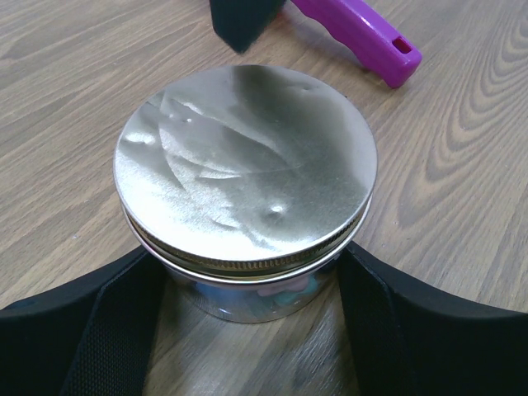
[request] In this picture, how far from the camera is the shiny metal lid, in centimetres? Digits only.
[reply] 9.4
